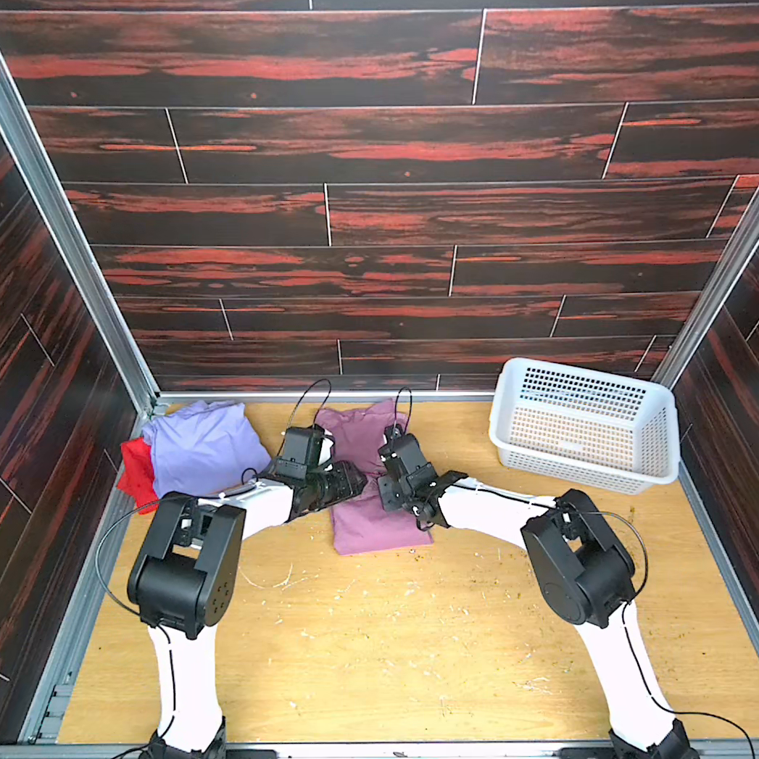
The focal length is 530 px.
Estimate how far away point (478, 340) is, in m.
1.128
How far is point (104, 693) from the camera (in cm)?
83.5
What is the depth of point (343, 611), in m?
0.916
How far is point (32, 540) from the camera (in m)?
0.862
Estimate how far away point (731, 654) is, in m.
0.869
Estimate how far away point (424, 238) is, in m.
0.942
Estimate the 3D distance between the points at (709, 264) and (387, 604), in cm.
86.6
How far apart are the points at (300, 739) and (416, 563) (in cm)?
34.2
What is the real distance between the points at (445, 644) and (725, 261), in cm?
85.2
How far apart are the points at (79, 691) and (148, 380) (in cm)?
66.4
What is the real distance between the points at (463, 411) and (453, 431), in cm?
6.5
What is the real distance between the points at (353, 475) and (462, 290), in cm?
42.2
